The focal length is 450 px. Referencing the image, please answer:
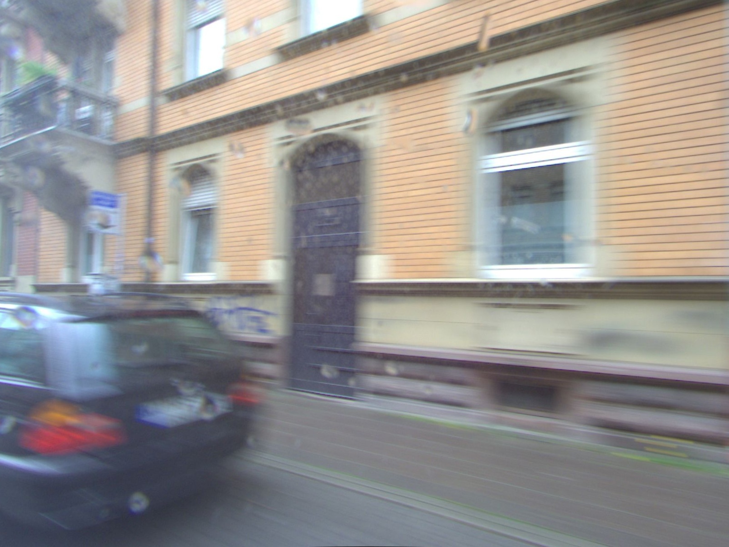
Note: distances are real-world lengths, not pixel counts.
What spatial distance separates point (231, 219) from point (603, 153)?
17.7 ft

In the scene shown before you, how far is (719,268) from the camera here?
3.96 metres

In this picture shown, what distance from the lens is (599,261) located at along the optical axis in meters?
4.47

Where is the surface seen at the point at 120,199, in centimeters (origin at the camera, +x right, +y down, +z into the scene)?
(-460, -133, 844)

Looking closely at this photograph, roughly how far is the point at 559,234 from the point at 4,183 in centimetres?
1271

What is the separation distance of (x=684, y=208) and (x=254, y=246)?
18.1 ft

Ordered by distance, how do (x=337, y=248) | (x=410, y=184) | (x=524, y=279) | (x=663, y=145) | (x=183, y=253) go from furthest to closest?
(x=183, y=253) → (x=337, y=248) → (x=410, y=184) → (x=524, y=279) → (x=663, y=145)

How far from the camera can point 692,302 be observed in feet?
13.3

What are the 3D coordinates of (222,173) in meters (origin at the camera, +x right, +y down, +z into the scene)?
(-2.39, -1.61, 7.56)

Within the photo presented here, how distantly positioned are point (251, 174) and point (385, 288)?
3.08 m

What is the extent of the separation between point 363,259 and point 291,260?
5.07 feet

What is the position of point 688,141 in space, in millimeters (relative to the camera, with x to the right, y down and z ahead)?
(2988, -1163, 4147)

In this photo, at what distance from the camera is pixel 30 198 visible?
11090 mm

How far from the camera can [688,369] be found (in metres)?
4.02

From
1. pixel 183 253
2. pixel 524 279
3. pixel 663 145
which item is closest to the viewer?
pixel 663 145

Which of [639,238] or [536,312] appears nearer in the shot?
[639,238]

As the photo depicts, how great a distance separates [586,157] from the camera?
4.76m

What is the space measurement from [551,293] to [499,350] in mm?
818

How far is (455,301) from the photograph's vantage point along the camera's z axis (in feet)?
17.2

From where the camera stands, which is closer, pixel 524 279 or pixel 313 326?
pixel 524 279

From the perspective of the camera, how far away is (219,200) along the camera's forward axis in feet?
24.8

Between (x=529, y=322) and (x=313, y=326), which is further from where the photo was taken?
(x=313, y=326)

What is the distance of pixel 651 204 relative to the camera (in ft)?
14.0
